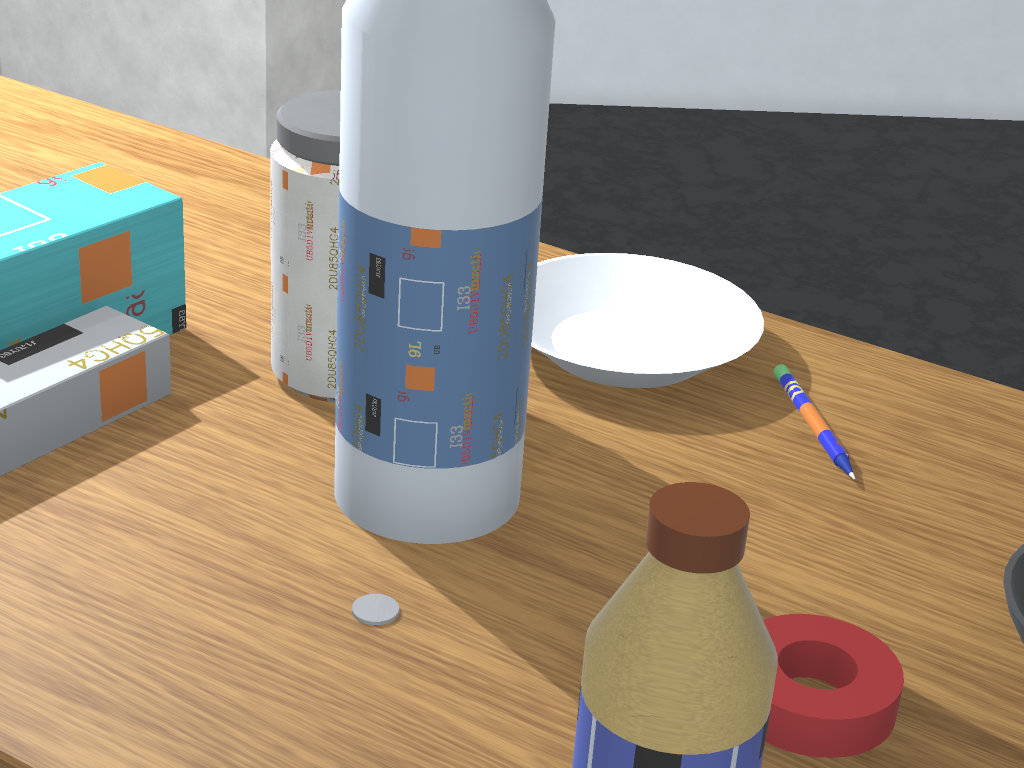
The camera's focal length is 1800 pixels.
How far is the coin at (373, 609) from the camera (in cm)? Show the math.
Physical span ≈ 2.0 cm
Edge pixels: (352, 609), (398, 609)
Span in the image = 398 − 352 = 46 px
Depth = focal length × physical span ÷ span in the image = 1800 × 2.0 ÷ 46 = 78.3 cm
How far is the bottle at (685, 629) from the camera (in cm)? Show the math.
Physical span ≈ 5.5 cm
Edge pixels: (592, 620), (770, 638)
Span in the image = √((770 − 592)² + (638 − 620)²) = 179 px
Depth = focal length × physical span ÷ span in the image = 1800 × 5.5 ÷ 179 = 55.3 cm
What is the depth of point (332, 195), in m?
0.863
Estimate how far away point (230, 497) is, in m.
0.840
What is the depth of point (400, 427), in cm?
78.9
